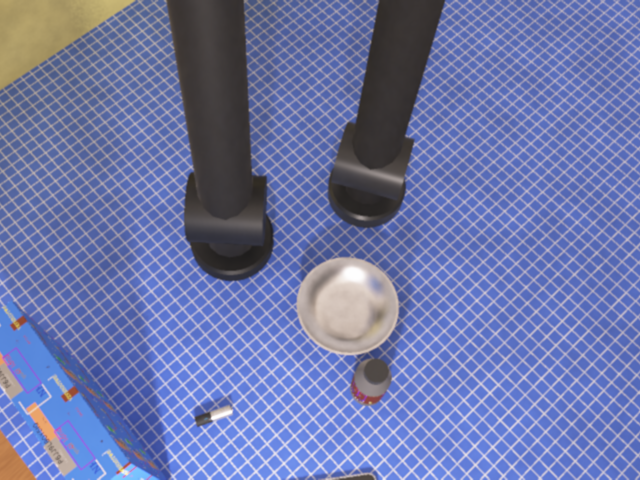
**Question:** What is the distance between the camera and the bowl near (347, 306)? Roughly is fine.
**Answer:** 106 centimeters.

**Question:** What is the distance between the camera and the battery near (213, 415)? Roughly is fine.
**Answer:** 98 centimeters.

**Question:** What is the distance between the camera and the bottle near (370, 382)? Roughly is fine.
**Answer:** 92 centimeters.

**Question:** What is the distance between the camera and point (221, 226)? Roughly is fine.
**Answer:** 94 centimeters.

**Question:** What is the distance between the camera and point (369, 177)? Roughly is fine.
**Answer:** 100 centimeters.

**Question:** What is the distance between the camera and point (579, 74)? Roughly is fine.
**Answer:** 123 centimeters.

